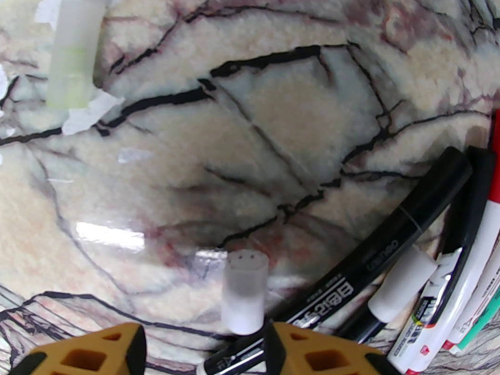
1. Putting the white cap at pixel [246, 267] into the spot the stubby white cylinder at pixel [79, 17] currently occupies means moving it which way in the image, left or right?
left
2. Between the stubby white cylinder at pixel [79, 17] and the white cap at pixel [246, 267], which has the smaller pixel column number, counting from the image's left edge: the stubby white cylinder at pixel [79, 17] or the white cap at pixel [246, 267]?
the stubby white cylinder
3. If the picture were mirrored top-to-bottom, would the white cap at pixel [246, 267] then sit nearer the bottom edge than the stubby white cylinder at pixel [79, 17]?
no
